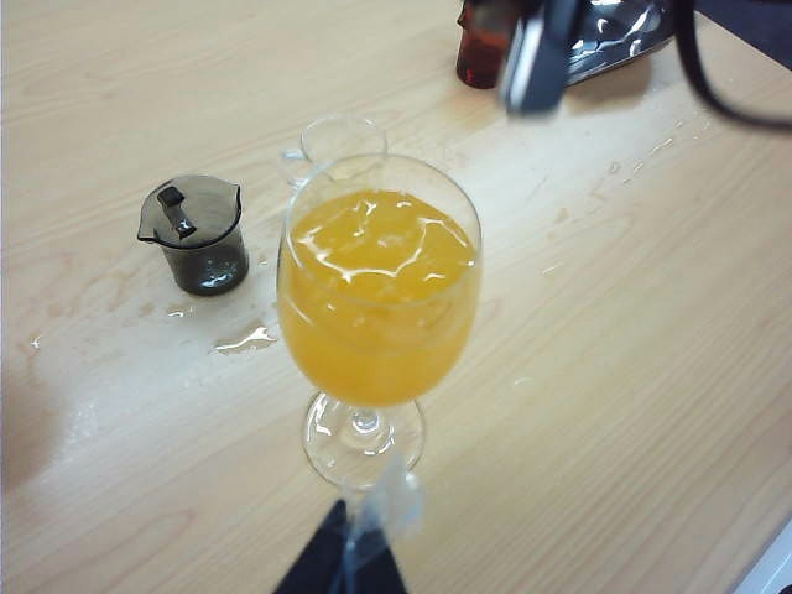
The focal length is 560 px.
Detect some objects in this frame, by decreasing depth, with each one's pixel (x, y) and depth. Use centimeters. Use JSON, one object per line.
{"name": "clear glass cup", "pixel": [331, 137], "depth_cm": 48.3}
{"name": "black glass cup", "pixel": [194, 220], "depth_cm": 39.1}
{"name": "clear glass cup", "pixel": [369, 360], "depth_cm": 18.5}
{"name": "orange liquid", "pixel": [378, 300], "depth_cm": 17.8}

